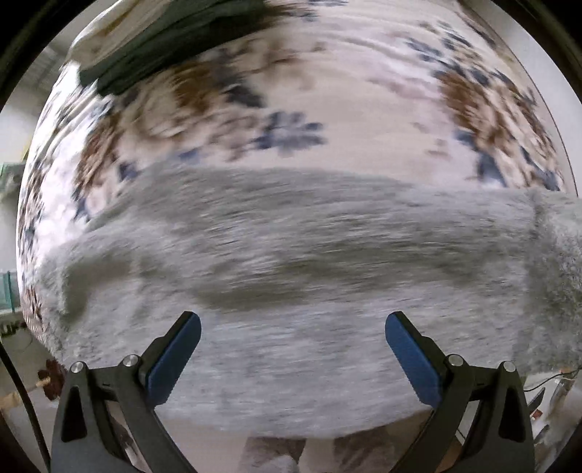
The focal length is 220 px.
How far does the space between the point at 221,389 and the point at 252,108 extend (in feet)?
1.18

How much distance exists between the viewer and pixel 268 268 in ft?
0.73

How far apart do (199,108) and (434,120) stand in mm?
330

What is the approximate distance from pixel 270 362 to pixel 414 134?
320 mm

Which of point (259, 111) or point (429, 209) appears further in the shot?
point (259, 111)

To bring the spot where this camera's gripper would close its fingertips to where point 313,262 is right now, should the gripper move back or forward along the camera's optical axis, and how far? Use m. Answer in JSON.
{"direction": "forward", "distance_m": 0.087}

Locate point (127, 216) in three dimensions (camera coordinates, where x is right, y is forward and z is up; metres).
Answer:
(-0.242, 0.257, 0.044)

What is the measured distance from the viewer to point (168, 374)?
0.224 feet

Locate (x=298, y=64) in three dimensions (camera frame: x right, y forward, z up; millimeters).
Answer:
(9, 242, 265)

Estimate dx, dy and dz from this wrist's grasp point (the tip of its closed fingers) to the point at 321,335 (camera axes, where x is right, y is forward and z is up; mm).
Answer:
(31, 84, -57)

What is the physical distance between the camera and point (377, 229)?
21.2 centimetres

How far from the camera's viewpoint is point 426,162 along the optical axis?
21.2 cm

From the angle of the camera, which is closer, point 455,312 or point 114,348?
point 455,312

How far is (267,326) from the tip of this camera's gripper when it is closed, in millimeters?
106

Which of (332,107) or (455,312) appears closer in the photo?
(455,312)

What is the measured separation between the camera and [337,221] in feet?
0.72

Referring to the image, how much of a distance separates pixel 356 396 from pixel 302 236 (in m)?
0.20

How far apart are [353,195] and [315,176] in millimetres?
45

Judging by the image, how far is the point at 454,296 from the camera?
19.9cm

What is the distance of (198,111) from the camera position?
0.26 metres

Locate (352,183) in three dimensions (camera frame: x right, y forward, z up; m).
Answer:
(0.063, 0.221, 0.066)

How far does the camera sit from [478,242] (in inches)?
7.87

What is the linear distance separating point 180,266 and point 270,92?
253mm

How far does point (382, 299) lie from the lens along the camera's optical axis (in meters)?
0.21

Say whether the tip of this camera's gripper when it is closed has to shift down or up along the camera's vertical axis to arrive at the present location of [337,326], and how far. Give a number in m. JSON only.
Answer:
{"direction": "down", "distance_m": 0.047}
